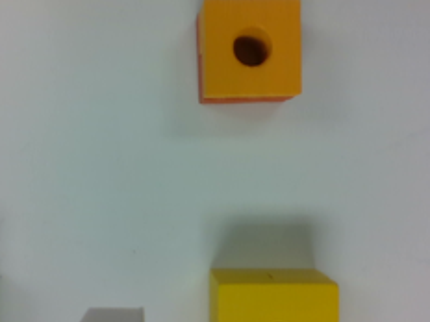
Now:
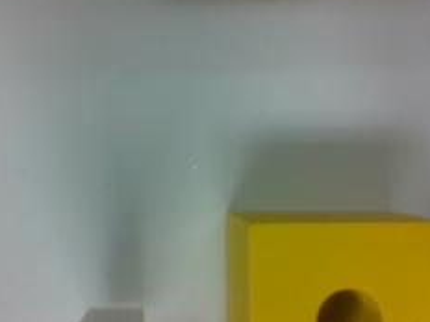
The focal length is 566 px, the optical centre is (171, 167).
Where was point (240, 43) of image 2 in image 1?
[219, 161]
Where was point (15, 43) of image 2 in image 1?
[78, 162]
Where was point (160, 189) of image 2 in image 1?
[167, 254]
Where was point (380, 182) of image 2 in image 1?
[309, 250]
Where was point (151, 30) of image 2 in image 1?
[162, 153]
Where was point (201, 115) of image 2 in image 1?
[193, 207]
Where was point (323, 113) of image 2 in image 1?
[272, 206]
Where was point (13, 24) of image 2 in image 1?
[77, 151]
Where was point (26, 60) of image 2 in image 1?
[84, 172]
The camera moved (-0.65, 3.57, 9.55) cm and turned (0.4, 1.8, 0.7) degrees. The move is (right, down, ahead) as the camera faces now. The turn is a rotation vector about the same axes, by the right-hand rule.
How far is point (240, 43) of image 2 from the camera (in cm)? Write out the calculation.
In image 1: (219, 161)
Lens distortion: small
Corrected for the turn = (219, 161) rotated by (-0.4, -1.8, -0.7) degrees = (201, 164)
Shift in y = 164 - 43 = 121 px
Pixels from centre = 164 - 167 = -3 px
Depth = (focal length * move down - pixels from centre * move ahead) / shift = (566 * 3.57 - (-3) * 9.55) / 121 = (2020.62 - (-28.65)) / 121 = 2049.27 / 121 = 16.9 cm
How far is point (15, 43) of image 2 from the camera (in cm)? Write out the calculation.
In image 1: (78, 162)
Lens distortion: small
Corrected for the turn = (78, 162) rotated by (-0.4, -1.8, -0.7) degrees = (60, 167)
Shift in y = 167 - 43 = 124 px
Pixels from centre = 167 - 167 = 0 px
Depth = (focal length * move down - pixels from centre * move ahead) / shift = (566 * 3.57 - 0 * 9.55) / 124 = (2020.62 - 0) / 124 = 2020.62 / 124 = 16.3 cm
